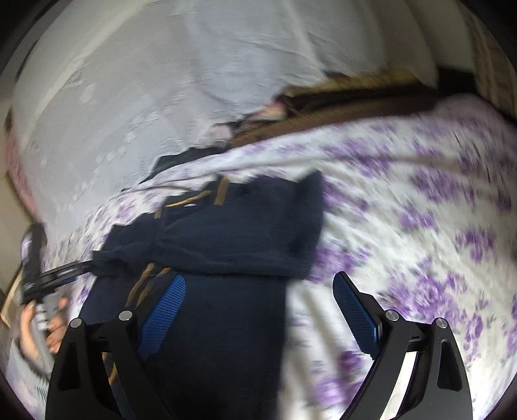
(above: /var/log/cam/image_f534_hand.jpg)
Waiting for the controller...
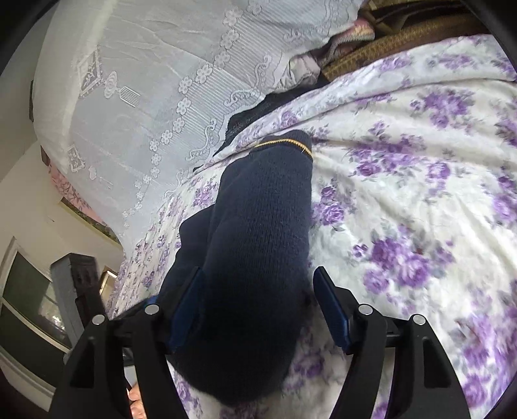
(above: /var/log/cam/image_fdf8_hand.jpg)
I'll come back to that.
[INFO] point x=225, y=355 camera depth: 3.6 inches
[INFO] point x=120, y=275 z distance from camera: 32.2 inches
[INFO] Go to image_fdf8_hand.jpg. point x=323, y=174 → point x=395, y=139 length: 3.0 inches
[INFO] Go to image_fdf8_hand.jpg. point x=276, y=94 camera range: 15.3 inches
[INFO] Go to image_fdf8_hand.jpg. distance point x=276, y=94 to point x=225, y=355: 18.6 inches
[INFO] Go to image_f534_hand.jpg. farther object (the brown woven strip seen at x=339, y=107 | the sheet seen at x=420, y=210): the brown woven strip
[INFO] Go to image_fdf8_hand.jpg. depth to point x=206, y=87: 15.6 inches
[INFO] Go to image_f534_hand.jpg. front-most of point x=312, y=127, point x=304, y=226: point x=304, y=226
